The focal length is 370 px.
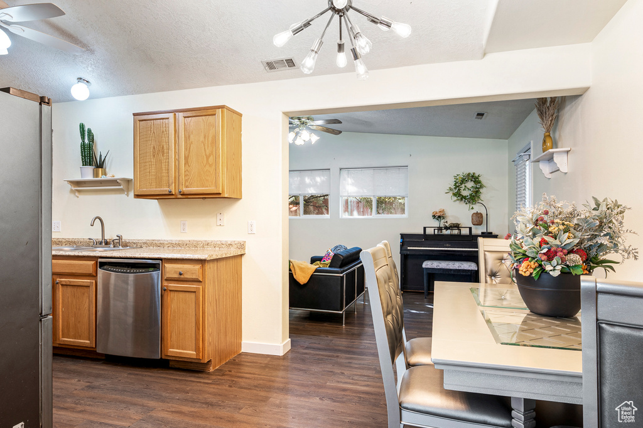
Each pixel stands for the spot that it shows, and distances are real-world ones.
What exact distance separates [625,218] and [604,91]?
0.81 metres

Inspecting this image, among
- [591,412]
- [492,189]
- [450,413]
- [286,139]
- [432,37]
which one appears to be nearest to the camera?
[591,412]

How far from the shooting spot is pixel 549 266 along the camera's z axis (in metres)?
1.42

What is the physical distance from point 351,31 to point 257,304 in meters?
2.40

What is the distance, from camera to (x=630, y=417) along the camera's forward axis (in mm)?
629

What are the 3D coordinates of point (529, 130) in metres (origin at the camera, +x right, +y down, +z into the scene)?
(2.51, -1.00, 4.52)

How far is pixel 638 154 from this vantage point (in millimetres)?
1886

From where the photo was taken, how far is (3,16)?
77.2 inches

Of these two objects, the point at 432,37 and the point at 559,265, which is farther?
the point at 432,37

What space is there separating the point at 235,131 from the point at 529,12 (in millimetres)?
2293

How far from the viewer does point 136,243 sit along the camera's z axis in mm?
3693

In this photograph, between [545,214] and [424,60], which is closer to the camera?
[545,214]

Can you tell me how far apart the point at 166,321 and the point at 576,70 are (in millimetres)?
3491

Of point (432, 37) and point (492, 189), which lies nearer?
point (432, 37)

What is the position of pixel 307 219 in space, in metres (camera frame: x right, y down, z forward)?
(-0.28, 0.10, 7.33)

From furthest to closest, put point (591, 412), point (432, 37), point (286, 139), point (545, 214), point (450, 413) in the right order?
point (286, 139) > point (432, 37) > point (545, 214) > point (450, 413) > point (591, 412)

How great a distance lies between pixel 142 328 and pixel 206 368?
0.60m

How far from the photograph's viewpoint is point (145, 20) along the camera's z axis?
2430 mm

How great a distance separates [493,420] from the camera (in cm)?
121

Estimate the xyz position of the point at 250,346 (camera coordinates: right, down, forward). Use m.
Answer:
(-0.62, 1.17, 3.30)

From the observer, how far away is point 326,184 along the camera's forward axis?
728cm

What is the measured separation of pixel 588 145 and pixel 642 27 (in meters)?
0.90

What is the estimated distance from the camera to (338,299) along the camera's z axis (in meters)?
4.10
